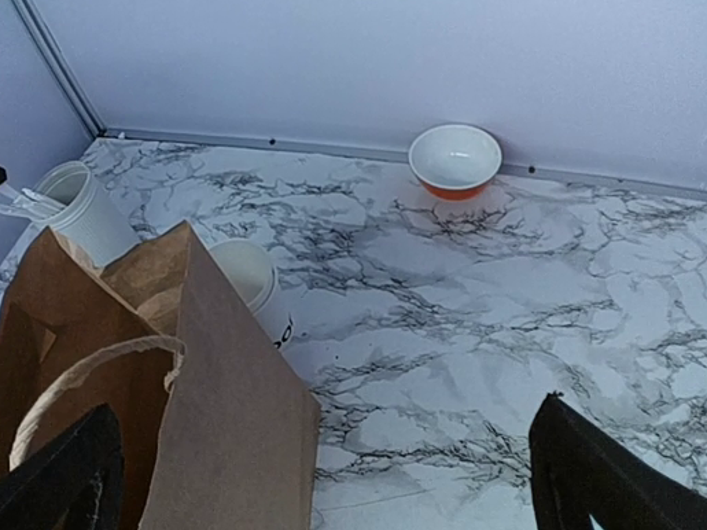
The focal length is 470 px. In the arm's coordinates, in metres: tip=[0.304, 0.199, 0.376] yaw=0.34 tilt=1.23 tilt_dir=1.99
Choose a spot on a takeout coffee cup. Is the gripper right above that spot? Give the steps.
Takeout coffee cup: at (249, 279)
Where the gripper would land: (409, 528)
Offset right in the picture: about -0.124 m
Offset up in the picture: about 0.224 m
Picture right, in the arm's axes = (cos(yaw), sin(yaw)) = (cos(0.34), sin(0.34)) = (0.943, 0.333)
Picture up, in the arm's axes = (-sin(yaw), cos(yaw)) = (-0.333, 0.943)
Move = offset right * picture right + offset up * picture up = -0.124 * (0.943, 0.333) + 0.224 * (-0.333, 0.943) = (-0.192, 0.170) m
New position = tip + move = (0.304, 0.199) + (-0.192, 0.170) = (0.112, 0.369) m
Length of the move = sqrt((-0.192)^2 + 0.170^2) = 0.256 m
Lined up (within 0.02 m)? 0.256 >= 0.02, so no
